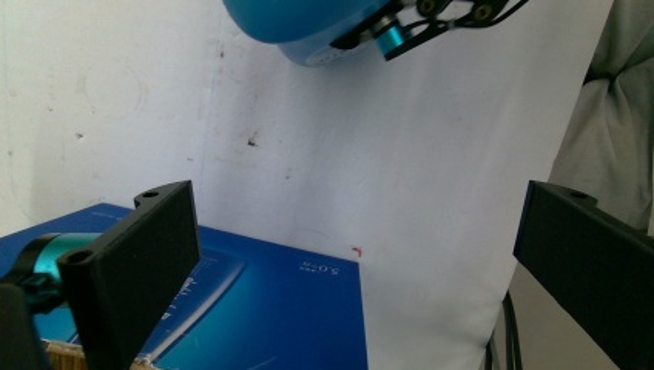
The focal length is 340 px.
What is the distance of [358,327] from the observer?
0.703 feet

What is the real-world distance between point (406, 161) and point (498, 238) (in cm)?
11.2

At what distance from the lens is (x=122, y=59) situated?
0.280 meters

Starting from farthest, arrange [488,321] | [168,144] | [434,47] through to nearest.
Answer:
[488,321]
[168,144]
[434,47]

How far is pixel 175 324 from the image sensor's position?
181mm

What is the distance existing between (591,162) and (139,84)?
19.16 inches

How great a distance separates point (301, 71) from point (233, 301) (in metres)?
0.184

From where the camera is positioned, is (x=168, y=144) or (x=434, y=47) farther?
(x=168, y=144)

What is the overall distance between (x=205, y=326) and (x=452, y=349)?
0.833 ft

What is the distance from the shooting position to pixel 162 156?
0.297m

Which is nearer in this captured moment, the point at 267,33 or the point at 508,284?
the point at 267,33

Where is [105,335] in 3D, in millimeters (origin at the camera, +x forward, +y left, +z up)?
(61, 41, -28)

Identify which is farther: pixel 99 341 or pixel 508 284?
pixel 508 284

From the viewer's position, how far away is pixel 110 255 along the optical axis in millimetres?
61

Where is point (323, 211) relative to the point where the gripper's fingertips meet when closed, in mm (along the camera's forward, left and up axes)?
(189, 13, -17)

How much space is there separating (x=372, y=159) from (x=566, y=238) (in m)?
0.214

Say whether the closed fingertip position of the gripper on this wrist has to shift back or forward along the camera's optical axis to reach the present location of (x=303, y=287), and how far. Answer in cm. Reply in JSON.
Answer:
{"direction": "forward", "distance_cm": 13.2}

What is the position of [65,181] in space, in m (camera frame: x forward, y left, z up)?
(0.306, 0.241, 0.004)

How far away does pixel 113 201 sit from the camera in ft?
1.010

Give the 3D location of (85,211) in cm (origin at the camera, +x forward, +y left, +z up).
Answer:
(28.0, 20.3, -2.3)

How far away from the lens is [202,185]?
301 mm

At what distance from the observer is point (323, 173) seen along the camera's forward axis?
295 mm

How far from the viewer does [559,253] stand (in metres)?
0.082

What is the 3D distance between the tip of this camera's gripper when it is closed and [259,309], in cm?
13.0

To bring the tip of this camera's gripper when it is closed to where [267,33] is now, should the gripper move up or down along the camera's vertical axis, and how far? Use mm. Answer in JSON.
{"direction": "up", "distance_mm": 63}

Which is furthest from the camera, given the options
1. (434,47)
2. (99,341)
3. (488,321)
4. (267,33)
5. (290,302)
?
(488,321)
